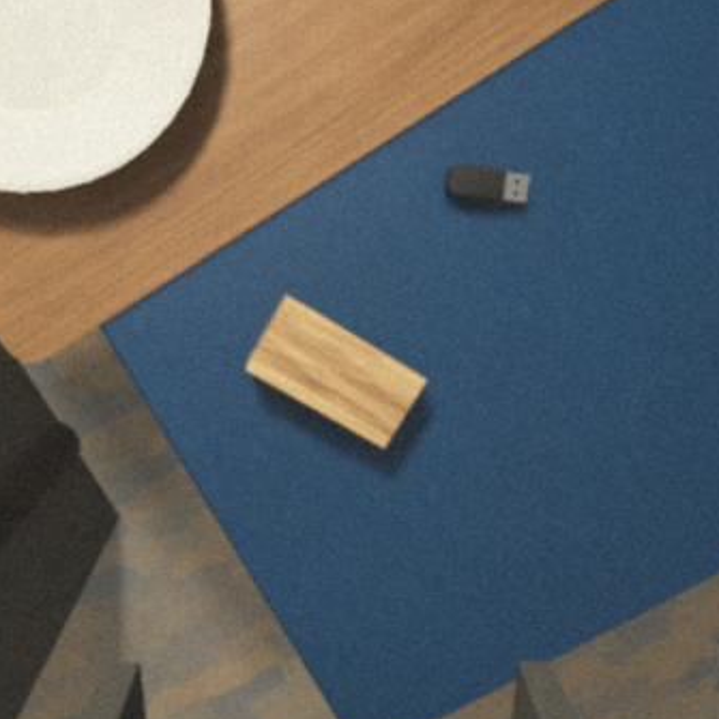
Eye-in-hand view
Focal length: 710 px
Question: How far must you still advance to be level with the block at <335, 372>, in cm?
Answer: 20 centimeters

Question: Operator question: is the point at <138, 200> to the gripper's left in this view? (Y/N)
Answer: Y

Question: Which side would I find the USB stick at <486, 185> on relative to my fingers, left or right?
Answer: right

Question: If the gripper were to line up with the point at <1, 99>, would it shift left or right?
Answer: left

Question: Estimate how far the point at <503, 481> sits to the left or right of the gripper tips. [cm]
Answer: 9 centimeters to the right

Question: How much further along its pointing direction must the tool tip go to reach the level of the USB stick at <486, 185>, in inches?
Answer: 9 inches

